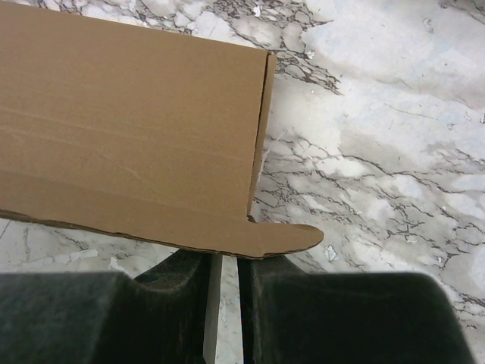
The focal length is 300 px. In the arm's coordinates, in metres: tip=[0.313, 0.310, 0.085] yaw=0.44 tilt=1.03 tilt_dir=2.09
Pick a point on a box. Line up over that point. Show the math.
Box: pixel (133, 125)
Spot straight below the gripper: (245, 222)
Gap right in the picture ≈ -0.043 m
Gap up in the picture ≈ 0.045 m
Picture right, in the arm's axes = (cos(yaw), sin(yaw)) = (cos(0.44), sin(0.44)) = (0.905, 0.426)
Picture up, in the arm's axes = (-sin(yaw), cos(yaw)) = (-0.426, 0.905)
Move = gap right · picture right + gap up · picture up = -0.043 · (0.905, 0.426) + 0.045 · (-0.426, 0.905) = (-0.058, 0.022) m
Target = tip + move = (0.313, 0.310) + (-0.058, 0.022) = (0.255, 0.332) m
Distance to move = √((-0.058)² + 0.022²) = 0.062 m
Lined up before moving (within 0.02 m)? 0.062 ≥ 0.02, so no
